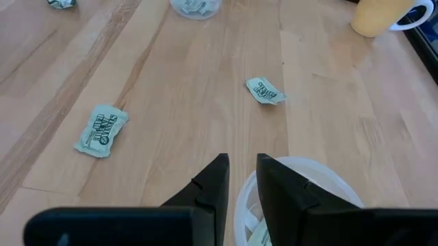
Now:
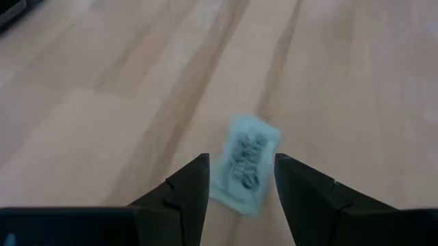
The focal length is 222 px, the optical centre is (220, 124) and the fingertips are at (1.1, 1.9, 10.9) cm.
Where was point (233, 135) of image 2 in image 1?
[95, 116]
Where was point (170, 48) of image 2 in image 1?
[56, 63]
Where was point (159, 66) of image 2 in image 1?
[46, 76]
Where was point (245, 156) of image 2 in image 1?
[102, 127]
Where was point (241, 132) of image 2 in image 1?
[100, 114]
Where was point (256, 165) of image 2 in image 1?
[109, 132]
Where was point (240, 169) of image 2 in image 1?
[99, 135]
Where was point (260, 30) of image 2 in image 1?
[126, 51]
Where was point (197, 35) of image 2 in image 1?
[78, 53]
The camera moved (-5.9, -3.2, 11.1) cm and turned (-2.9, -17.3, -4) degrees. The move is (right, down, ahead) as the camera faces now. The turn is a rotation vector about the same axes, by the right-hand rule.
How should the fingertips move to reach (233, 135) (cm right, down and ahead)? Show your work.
In image 1: (95, 116)
Lens distortion: small
With the camera's turn undone = (95, 116) rotated by (2.9, 17.3, 4) degrees = (173, 101)
Parallax in x = 173 - 233 = -60 px
Pixels from centre = 173 - 220 = -47 px
Depth = (focal length · move right - pixels from centre · move ahead) / parallax = (222 · (-5.9) - (-47) · 11.1) / (-60) = (-1309.8 - (-521.7)) / (-60) = -788.1 / (-60) = 13.1 cm
Right of the camera = (x - centre x) · depth / focal length = (233 - 220) · 13.1 / 222 = 0.8 cm
Down from the camera = (y - centre y) · depth / focal length = (135 - 124) · 13.1 / 222 = 0.6 cm
From the fingertips = (right, down, depth) - fingertips = (0.8, 0.6, 13.1) - (1.1, 1.9, 10.9) = (-0.3, -1.3, 2.2) cm
If I closed now, would that point be between the fingertips? no
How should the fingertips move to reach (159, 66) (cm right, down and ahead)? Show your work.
In image 1: (46, 76)
Lens distortion: small, but the parallax is too slight for a reliable depth
Estimated depth ≈ 17.1 cm
Right of the camera = (x - centre x) · depth / focal length = (159 - 220) · 17.1 / 222 = -4.7 cm
Down from the camera = (y - centre y) · depth / focal length = (66 - 124) · 17.1 / 222 = -4.5 cm
From the fingertips = (right, down, depth) - fingertips = (-4.7, -4.5, 17.1) - (1.1, 1.9, 10.9) = (-5.8, -6.4, 6.2) cm
If I closed now, would that point be between the fingertips? no
